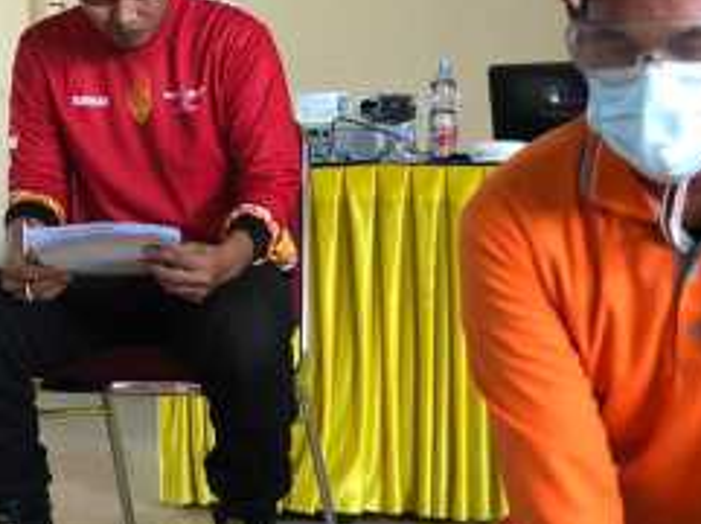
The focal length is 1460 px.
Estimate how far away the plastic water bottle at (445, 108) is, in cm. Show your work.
Edge pixels: (442, 58), (442, 159)
Real span ~ 23.1 cm
Span in the image = 159 - 58 = 101 px
Depth = focal length * real span / span in the image = 1460 * 23.1 / 101 = 333.9 cm
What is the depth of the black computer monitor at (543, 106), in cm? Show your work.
Edge pixels: (488, 101), (586, 101)
Real span ~ 22.0 cm
Span in the image = 586 - 488 = 98 px
Depth = focal length * real span / span in the image = 1460 * 22.0 / 98 = 327.8 cm
